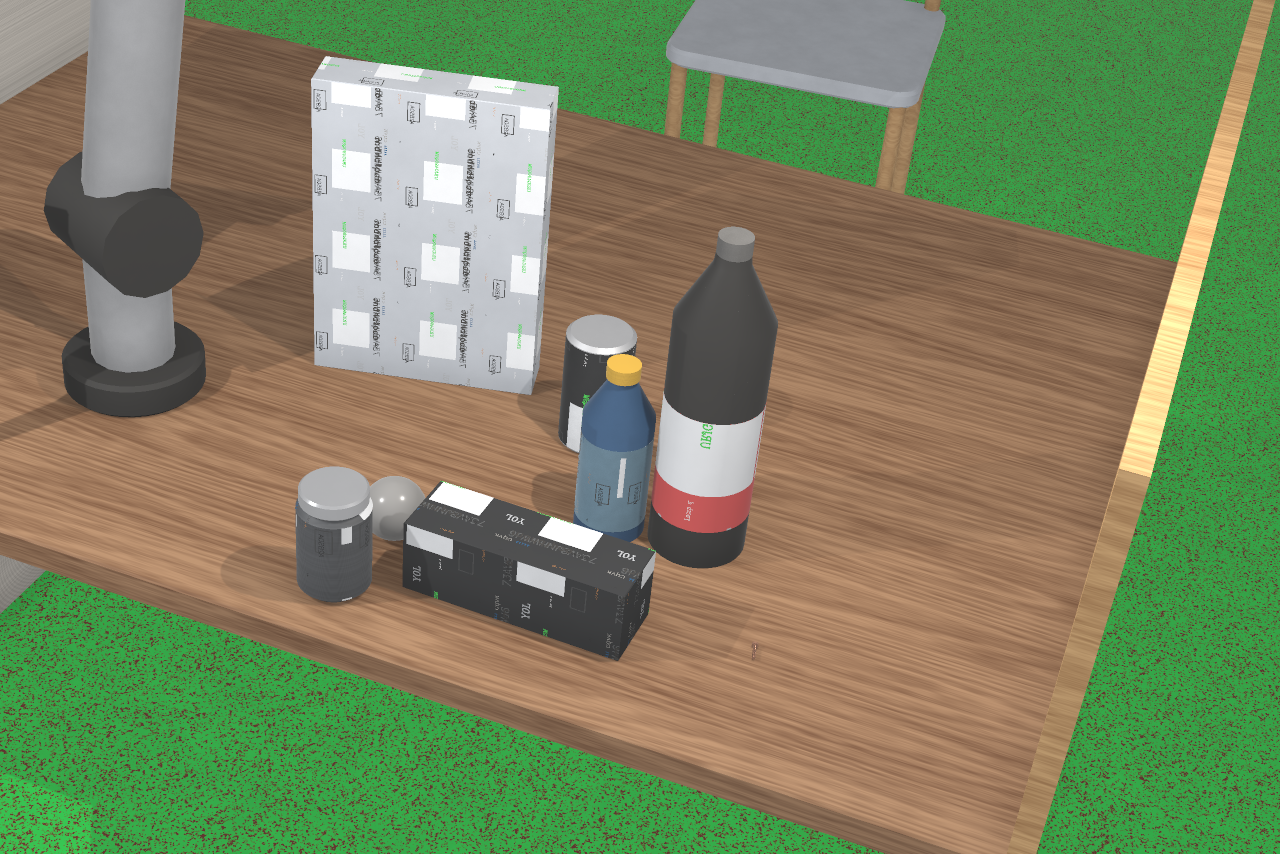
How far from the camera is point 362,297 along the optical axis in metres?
1.816

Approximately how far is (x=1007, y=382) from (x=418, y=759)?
0.942 metres

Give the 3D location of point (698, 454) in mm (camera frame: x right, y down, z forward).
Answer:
(49, 23, 1592)

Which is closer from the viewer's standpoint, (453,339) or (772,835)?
(453,339)

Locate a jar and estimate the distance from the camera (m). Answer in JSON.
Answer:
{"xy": [334, 534], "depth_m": 1.532}

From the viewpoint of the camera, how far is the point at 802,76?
10.370ft

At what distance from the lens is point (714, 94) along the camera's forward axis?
3.642m

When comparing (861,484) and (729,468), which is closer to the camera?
(729,468)

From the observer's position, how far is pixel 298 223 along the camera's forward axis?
2.095 m

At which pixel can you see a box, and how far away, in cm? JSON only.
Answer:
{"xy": [430, 223], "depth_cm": 176.1}

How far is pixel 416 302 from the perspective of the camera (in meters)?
1.812

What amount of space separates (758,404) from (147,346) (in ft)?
1.937

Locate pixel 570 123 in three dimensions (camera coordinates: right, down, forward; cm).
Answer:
(-8.7, -38.0, 236.0)

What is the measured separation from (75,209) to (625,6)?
297.9 centimetres

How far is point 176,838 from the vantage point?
228.0cm

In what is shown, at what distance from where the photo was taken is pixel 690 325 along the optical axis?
5.042 feet

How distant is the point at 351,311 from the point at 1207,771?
1.387 metres

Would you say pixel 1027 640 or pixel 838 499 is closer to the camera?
pixel 1027 640

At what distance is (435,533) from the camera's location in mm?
1557
